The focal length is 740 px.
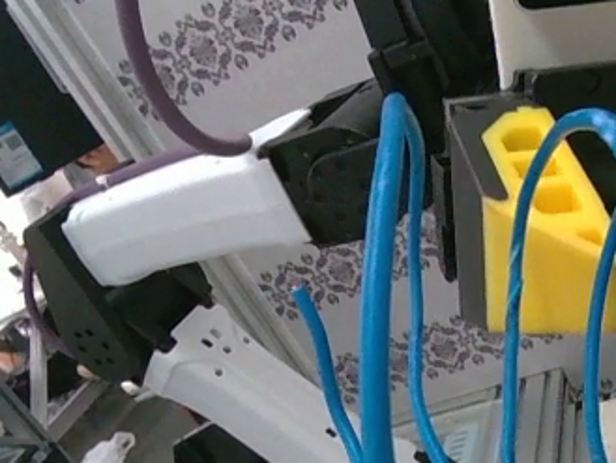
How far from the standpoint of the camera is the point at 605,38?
0.211 metres

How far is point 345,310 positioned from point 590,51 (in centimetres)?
64.8

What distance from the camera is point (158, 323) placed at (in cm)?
49.5

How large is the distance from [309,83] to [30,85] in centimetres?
36.2

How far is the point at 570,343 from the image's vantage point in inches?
30.16

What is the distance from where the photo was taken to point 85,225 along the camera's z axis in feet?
1.498

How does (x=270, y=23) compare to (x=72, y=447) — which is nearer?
(x=270, y=23)

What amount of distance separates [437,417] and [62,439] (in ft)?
11.322

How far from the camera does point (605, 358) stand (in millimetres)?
758

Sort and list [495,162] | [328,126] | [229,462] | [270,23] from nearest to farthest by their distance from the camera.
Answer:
[495,162]
[328,126]
[270,23]
[229,462]

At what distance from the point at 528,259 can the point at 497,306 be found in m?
0.016

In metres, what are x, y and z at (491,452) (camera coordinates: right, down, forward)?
(0.185, 0.223, 0.715)

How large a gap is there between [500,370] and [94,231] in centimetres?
52.0

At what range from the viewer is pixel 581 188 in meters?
0.164

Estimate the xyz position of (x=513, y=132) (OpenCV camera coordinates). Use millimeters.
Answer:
(52, -25, 185)

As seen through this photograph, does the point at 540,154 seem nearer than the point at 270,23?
Yes

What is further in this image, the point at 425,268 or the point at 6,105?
the point at 6,105

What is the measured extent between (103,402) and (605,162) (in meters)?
4.194

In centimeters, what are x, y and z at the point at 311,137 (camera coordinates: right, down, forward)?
(0.2, -4.1, 33.5)

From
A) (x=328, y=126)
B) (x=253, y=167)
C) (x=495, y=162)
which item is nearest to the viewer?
(x=495, y=162)

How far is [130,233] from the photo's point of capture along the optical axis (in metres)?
0.443

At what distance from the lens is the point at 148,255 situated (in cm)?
44.7

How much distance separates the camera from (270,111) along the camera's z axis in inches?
29.91
